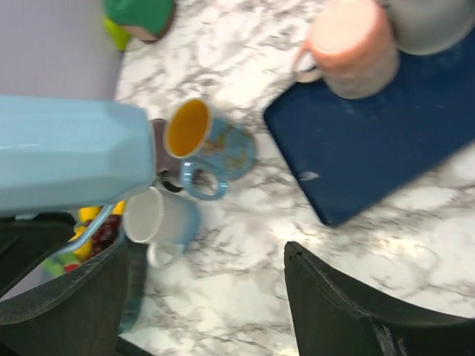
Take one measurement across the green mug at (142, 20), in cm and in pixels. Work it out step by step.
Real size ≈ 12.0 cm
Edge pixels: (113, 20), (171, 20)
Size in the image = 171 - 113 = 58 px
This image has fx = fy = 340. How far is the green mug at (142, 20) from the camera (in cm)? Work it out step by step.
Depth = focal length · real size / size in the image = 340 · 12.0 / 58 = 70.3 cm
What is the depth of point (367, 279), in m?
0.383
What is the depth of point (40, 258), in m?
0.248
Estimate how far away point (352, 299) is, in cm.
8.3
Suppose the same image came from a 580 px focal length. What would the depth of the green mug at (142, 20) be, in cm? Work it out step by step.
Depth = focal length · real size / size in the image = 580 · 12.0 / 58 = 120.0 cm
